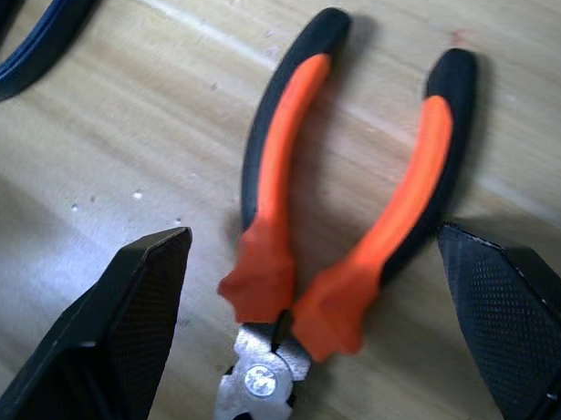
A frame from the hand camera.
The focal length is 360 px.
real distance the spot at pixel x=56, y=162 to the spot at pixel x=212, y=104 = 0.063 meters
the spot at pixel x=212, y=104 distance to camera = 0.123 meters
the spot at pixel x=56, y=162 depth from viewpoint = 0.132 meters
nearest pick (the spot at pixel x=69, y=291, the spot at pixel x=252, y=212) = The spot at pixel x=252, y=212
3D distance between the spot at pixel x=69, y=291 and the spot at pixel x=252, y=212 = 0.076 meters
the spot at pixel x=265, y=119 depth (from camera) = 0.106 meters
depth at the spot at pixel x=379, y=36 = 0.112 meters
